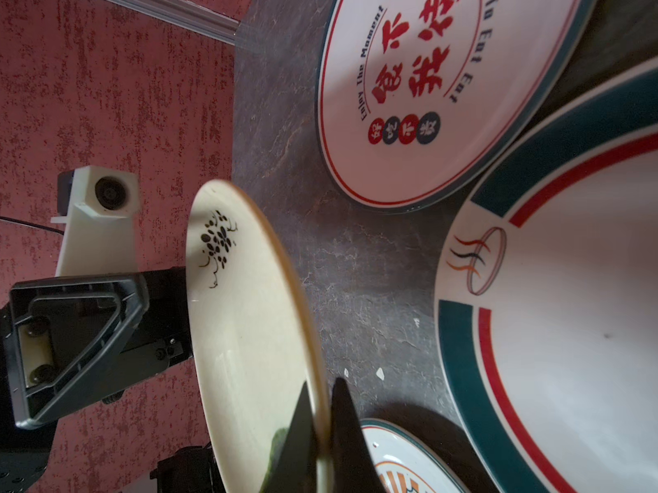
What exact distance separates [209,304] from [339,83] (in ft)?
0.681

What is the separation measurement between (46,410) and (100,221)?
10.6cm

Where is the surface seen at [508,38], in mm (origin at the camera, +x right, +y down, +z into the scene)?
(86, -93, 132)

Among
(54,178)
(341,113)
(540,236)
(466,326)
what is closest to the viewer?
(540,236)

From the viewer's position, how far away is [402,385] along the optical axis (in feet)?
0.675

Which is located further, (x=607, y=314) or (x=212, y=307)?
(x=212, y=307)

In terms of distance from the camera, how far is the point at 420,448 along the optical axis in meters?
0.170

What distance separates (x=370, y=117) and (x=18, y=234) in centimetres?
66.5

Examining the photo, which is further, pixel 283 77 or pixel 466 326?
pixel 283 77

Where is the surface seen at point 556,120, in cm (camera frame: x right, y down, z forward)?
(9.0, -4.7, 11.1)

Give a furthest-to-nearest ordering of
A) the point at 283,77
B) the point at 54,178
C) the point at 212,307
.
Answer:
the point at 54,178, the point at 283,77, the point at 212,307

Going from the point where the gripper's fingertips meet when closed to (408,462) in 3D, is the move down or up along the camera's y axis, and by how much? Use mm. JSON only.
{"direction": "down", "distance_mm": 88}

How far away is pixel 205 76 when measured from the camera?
0.621 m

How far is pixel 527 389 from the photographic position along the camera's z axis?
0.133 meters

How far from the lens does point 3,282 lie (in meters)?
0.482

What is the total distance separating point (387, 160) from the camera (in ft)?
0.677

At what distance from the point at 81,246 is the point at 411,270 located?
0.217 meters

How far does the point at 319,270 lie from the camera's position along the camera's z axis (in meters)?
0.303

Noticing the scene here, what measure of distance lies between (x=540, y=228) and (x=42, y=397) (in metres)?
0.239

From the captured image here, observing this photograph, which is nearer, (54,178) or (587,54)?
(587,54)

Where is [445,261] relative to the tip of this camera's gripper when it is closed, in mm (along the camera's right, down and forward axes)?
(68, -41, 59)

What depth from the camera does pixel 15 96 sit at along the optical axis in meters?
0.462

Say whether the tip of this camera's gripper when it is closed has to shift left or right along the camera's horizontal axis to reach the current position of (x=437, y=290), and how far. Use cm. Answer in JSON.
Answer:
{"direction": "right", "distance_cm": 6.5}

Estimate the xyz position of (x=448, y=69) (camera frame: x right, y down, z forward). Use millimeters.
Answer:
(71, -99, 164)

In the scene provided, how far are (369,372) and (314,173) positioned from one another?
198 millimetres

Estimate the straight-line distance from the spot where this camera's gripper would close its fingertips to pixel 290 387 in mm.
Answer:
23

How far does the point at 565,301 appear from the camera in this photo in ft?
0.398
